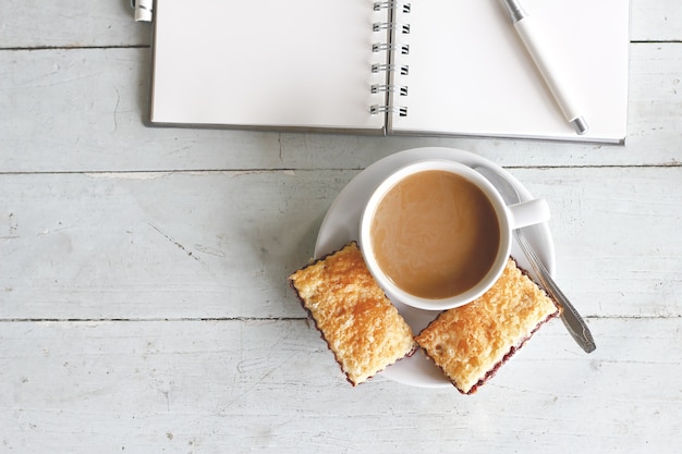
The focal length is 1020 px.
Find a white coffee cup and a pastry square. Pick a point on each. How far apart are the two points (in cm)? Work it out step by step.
White coffee cup: pixel (495, 255), depth ≈ 59.6 cm
Pastry square: pixel (487, 329), depth ≈ 61.0 cm
Offset across the image ≈ 4.5 cm
Depth offset = 61.0 - 59.6 = 1.4 cm
Straight-line distance = sqrt(offset across the image^2 + depth offset^2) = sqrt(4.5^2 + 1.4^2) = 4.7 cm
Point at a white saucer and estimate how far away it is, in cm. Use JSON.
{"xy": [350, 230], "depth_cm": 63.2}
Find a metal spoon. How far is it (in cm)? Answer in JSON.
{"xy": [539, 267], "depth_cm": 62.0}
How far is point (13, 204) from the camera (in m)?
0.677
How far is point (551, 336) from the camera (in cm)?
66.3
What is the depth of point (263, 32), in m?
0.654
